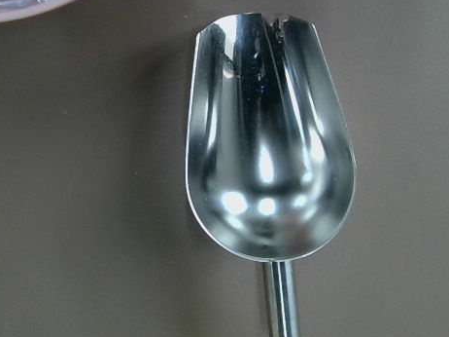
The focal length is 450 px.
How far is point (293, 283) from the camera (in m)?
0.26
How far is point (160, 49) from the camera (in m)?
0.29
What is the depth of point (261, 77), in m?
0.27
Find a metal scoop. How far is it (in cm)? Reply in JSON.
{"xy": [270, 173], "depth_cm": 27.5}
